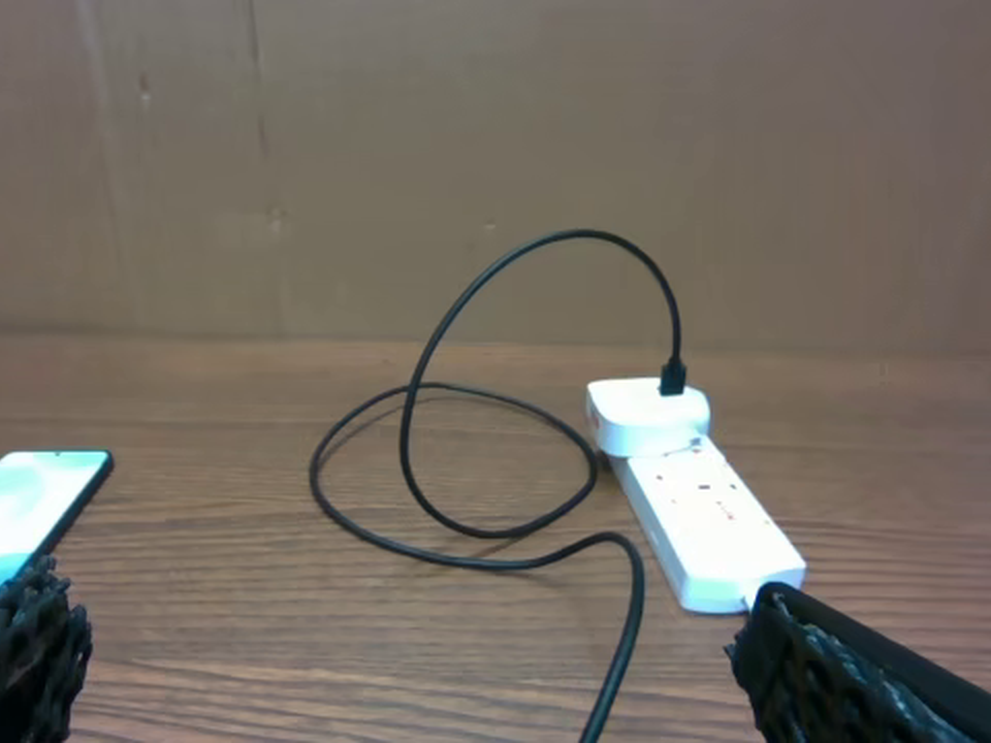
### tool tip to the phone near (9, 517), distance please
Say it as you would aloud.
three hundred eighty-seven millimetres

